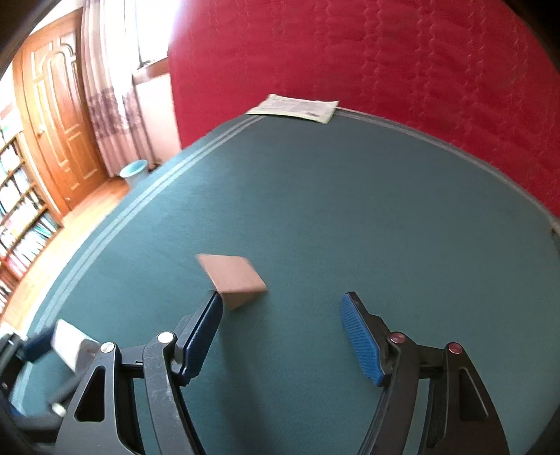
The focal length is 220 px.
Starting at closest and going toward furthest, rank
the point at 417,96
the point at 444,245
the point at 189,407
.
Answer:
the point at 189,407, the point at 444,245, the point at 417,96

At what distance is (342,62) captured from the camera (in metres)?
0.28

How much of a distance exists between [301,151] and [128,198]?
8.03 inches

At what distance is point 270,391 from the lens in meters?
0.09

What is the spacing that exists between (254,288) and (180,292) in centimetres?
5.1

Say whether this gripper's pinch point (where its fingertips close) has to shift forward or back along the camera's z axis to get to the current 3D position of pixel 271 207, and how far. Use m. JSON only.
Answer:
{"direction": "forward", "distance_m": 0.043}

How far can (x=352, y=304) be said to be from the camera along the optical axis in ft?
0.32

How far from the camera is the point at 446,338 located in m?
0.10

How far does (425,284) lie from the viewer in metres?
0.12

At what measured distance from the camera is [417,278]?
0.12 metres

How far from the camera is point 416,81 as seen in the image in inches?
9.32

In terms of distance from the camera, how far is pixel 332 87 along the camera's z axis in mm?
325

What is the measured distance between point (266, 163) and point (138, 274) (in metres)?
0.16

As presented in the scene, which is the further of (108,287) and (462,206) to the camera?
(462,206)

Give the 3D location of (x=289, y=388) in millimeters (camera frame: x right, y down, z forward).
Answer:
(4, 76, 90)

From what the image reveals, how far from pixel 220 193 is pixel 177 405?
0.564 feet

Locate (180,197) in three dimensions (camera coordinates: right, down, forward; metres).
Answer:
(-0.096, -0.039, 0.188)

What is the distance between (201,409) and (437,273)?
0.17 m

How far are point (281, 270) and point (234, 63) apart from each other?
495 millimetres

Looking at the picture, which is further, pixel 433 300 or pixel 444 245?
pixel 444 245

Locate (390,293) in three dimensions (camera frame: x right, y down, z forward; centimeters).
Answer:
(6.9, 3.4, 12.0)

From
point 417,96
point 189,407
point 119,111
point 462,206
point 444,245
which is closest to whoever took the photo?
point 189,407

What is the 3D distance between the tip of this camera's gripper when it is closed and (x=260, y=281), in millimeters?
17

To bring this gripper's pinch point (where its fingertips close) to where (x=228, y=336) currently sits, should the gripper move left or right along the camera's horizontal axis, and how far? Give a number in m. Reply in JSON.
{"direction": "left", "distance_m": 0.030}

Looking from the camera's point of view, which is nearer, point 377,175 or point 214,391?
point 214,391

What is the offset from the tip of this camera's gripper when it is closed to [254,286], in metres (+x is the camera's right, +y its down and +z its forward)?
(-0.017, -0.008, -0.005)

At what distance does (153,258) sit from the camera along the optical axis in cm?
14.5
